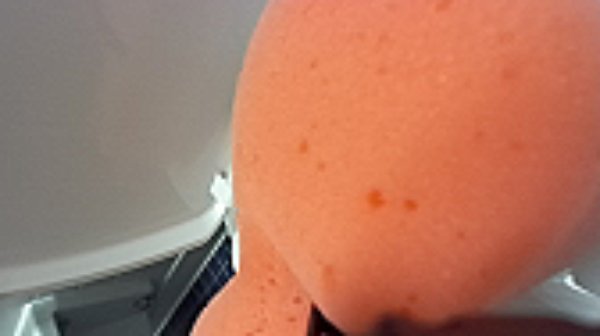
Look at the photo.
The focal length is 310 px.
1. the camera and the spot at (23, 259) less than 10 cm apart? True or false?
false
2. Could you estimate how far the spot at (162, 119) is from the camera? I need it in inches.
8.2 in
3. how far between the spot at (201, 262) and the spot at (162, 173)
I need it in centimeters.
82.8 cm
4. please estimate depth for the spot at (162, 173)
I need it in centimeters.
22.0 cm
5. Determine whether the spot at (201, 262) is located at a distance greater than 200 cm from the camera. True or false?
false
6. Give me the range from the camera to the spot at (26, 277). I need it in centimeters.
19.0 cm
